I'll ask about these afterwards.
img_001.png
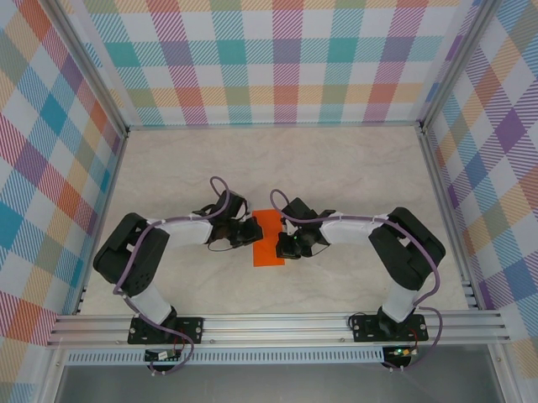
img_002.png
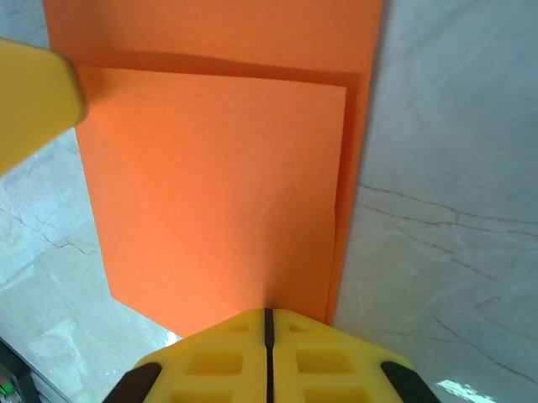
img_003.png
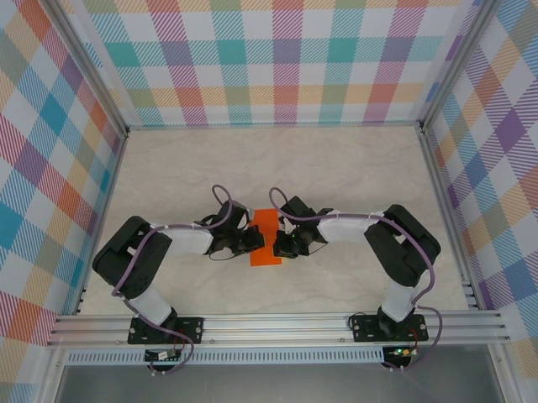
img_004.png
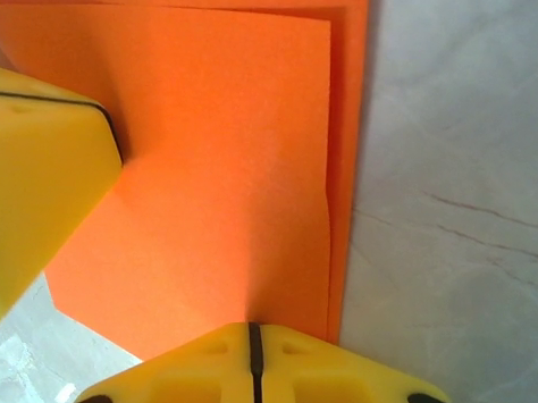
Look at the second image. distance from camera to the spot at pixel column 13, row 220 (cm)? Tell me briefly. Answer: It's roughly 16.7 centimeters from the lens.
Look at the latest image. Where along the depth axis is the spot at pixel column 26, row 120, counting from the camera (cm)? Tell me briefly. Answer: Approximately 6.9 centimeters.
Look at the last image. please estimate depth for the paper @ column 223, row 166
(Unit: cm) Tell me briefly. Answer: Around 7.6 centimeters.
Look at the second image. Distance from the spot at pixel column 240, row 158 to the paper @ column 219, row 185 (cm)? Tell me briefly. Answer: I'd say 1.1 centimeters.
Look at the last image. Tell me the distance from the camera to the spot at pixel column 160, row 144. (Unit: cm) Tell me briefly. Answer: Roughly 8.2 centimeters.
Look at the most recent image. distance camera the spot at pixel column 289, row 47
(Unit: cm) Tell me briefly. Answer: Somewhere near 6.1 centimeters.
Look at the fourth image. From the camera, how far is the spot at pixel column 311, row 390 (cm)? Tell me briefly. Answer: Looks like 7.2 centimeters.
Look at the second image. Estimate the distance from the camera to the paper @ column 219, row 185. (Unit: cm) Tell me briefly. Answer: About 8.3 centimeters from the camera.
